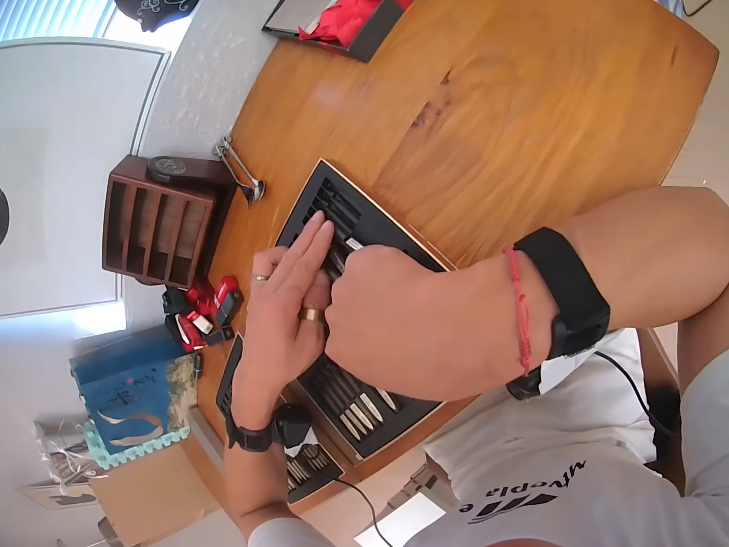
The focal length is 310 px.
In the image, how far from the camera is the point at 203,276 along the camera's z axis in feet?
1.617

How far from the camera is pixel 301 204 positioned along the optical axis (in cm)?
31.8

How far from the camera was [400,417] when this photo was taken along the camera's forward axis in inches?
10.73

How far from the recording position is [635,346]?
31.3cm

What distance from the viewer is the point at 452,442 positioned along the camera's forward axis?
1.476 feet

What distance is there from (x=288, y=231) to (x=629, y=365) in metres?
0.471

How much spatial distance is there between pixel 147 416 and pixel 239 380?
1.366 feet

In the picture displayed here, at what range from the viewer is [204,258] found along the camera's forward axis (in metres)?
0.484

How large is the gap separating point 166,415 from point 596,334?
0.799 m

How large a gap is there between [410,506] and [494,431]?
1.117ft

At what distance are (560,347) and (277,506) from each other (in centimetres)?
39.3

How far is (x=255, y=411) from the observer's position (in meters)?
0.279

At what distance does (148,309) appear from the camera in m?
0.549

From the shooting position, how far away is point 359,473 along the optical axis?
0.342 metres

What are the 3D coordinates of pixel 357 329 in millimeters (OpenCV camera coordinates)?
(-4, 32, 181)

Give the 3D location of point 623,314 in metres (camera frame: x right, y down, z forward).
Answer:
(0.127, 0.019, 0.113)

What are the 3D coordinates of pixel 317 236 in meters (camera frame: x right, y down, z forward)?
(-0.043, -0.034, 0.287)
